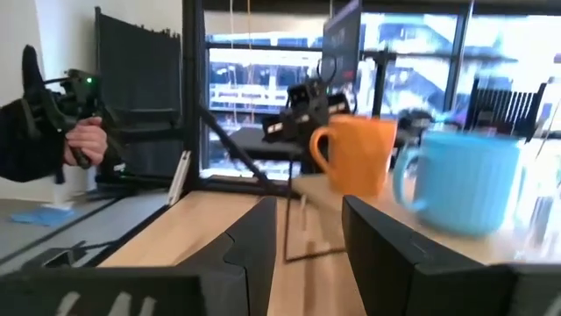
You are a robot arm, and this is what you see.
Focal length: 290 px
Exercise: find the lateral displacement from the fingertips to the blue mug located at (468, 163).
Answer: Right by 15.0 centimeters
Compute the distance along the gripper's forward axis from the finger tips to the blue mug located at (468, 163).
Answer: About 13.6 centimeters
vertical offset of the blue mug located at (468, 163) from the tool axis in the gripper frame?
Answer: Down by 3.6 centimeters
